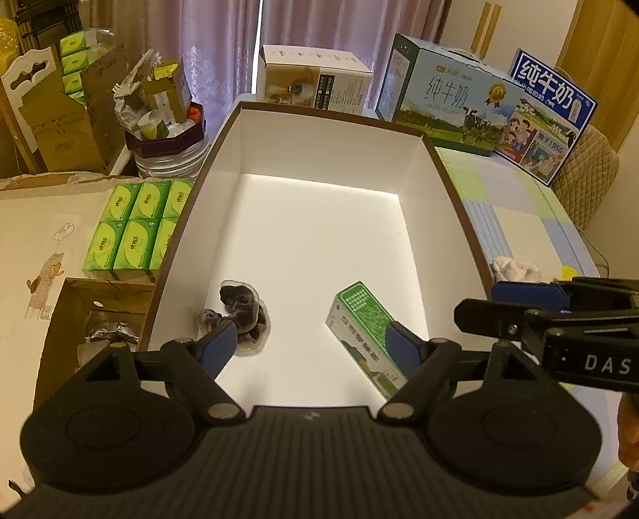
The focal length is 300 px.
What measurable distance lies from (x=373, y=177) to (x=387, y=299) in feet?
0.61

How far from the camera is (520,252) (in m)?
0.41

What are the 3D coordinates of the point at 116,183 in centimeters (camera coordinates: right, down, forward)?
(-59.5, -21.1, 74.0)

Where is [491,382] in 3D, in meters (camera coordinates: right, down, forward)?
(0.048, 0.035, 0.064)

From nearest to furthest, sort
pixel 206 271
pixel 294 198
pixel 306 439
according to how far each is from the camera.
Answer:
pixel 306 439 → pixel 206 271 → pixel 294 198

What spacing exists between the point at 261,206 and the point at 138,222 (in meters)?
0.35

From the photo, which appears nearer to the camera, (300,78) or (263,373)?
(263,373)

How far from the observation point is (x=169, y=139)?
836 mm

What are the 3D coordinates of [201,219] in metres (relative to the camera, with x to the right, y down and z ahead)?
(-0.097, -0.029, 0.249)

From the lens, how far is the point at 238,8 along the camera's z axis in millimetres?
980

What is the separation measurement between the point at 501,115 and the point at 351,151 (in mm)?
404

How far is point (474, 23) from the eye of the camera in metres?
0.75

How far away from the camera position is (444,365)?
0.08m

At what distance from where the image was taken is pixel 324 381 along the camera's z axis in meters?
0.26

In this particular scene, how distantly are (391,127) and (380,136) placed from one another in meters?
0.02

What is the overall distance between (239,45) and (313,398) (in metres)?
1.47

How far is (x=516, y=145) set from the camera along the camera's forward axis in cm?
57.2

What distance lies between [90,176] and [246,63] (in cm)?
90.1

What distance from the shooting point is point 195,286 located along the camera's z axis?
24.2 cm

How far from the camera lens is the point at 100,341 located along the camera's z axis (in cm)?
45.3

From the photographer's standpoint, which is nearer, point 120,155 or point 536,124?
point 536,124

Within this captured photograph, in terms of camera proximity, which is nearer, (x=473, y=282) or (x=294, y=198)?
(x=473, y=282)

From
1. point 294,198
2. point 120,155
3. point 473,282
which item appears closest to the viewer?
point 473,282
